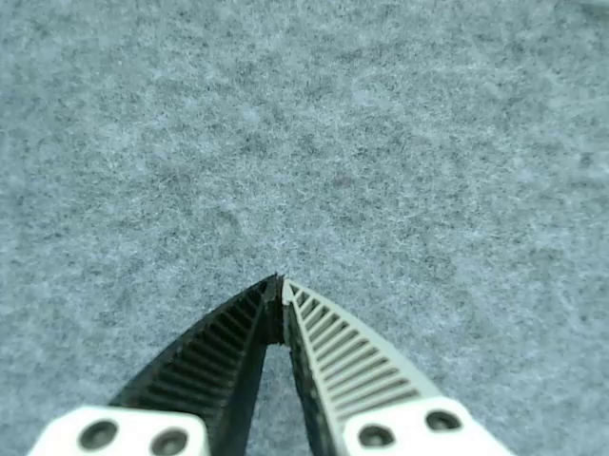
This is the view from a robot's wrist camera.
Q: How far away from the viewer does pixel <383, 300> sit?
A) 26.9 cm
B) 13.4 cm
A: B
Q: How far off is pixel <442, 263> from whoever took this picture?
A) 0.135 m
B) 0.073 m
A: A
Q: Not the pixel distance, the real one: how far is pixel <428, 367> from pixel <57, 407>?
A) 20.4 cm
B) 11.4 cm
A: B
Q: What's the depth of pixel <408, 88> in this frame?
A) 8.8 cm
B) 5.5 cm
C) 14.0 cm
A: C
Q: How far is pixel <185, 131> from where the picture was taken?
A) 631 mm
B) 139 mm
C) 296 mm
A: B
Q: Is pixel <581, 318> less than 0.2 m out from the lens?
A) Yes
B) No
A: A
